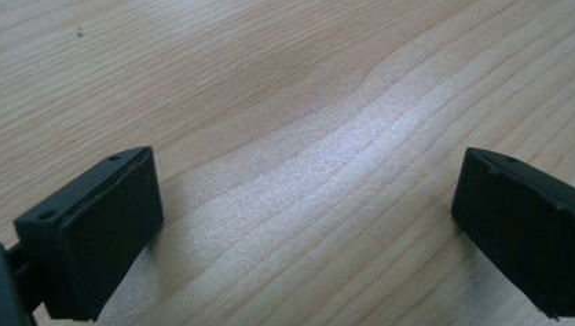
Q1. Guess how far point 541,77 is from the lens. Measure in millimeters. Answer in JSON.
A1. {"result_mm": 119}

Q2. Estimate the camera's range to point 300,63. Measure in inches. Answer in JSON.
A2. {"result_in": 5}

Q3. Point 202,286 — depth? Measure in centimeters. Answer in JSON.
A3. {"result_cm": 9}

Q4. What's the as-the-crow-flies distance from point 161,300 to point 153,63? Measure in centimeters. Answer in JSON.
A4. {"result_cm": 9}

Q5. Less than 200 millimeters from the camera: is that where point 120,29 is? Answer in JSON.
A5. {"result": true}

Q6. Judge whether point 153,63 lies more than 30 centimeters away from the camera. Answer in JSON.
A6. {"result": false}

